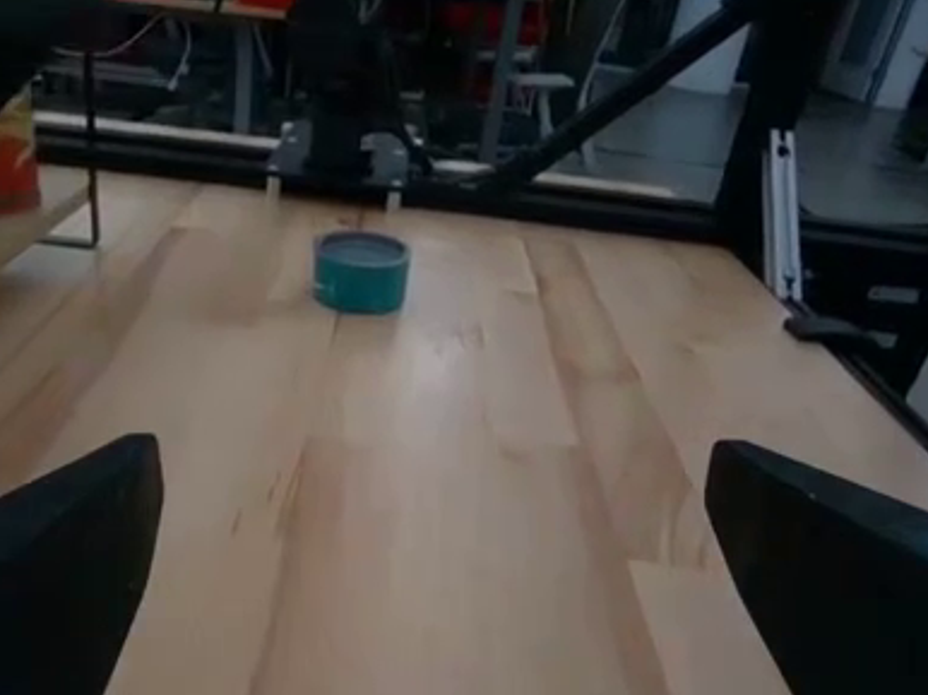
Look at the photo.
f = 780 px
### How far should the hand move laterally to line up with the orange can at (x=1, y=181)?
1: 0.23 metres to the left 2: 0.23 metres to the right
1

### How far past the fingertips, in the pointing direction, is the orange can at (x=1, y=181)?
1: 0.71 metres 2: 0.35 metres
2

